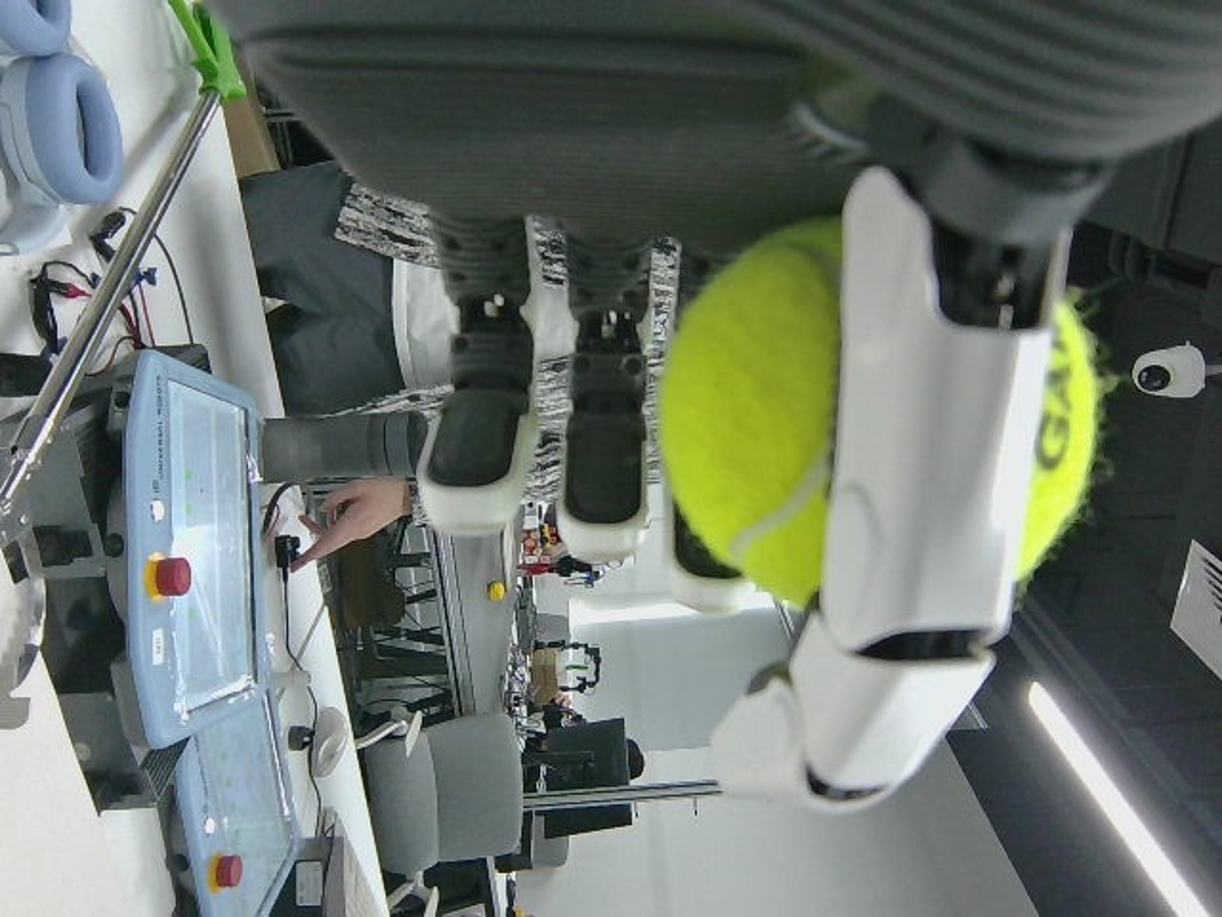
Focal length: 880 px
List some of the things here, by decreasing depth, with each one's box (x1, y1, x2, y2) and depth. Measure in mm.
- gray cylinder: [262, 411, 428, 483], 962 mm
- green plastic clamp: [168, 0, 246, 101], 924 mm
- light blue headphones: [0, 0, 122, 254], 582 mm
- metal rod: [0, 92, 220, 520], 539 mm

